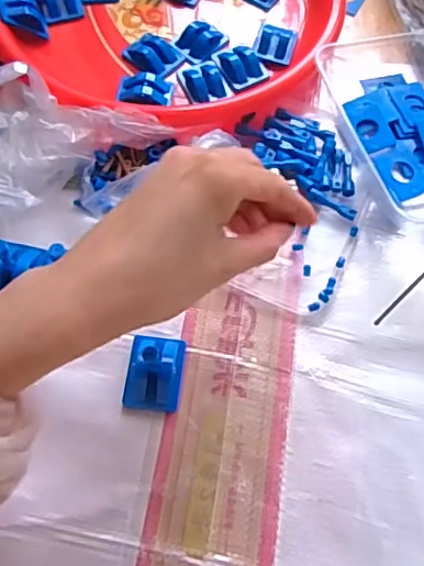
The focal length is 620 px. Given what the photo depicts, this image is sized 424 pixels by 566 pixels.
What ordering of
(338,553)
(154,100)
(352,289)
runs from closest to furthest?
1. (338,553)
2. (352,289)
3. (154,100)

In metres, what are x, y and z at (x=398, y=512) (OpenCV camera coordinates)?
(0.107, 0.129, 0.374)

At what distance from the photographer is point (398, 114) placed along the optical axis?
0.47m

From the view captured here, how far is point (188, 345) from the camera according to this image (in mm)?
409

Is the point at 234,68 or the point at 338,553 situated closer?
the point at 338,553

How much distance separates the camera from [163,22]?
520 millimetres

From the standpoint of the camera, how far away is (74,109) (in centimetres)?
42.6

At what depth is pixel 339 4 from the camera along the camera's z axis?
49.9 cm

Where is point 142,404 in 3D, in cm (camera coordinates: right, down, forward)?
(-4.2, 7.1, 38.9)

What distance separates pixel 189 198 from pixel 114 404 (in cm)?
16.5

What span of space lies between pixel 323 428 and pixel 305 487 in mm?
35

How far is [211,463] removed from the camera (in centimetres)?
38.1

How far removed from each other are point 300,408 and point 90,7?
37.9cm

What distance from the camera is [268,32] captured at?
500 millimetres

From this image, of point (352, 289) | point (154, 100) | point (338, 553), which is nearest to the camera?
point (338, 553)

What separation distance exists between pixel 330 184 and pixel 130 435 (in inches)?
8.75

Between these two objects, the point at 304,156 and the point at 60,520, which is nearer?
the point at 60,520

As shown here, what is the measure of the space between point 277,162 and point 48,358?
0.25 metres

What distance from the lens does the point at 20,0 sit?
48.4cm

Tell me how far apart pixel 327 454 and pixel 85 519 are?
14.3 cm

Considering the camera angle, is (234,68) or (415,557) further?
(234,68)

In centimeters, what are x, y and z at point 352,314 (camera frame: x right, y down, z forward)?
(9.4, 2.0, 42.0)

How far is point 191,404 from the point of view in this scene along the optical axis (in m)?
0.40
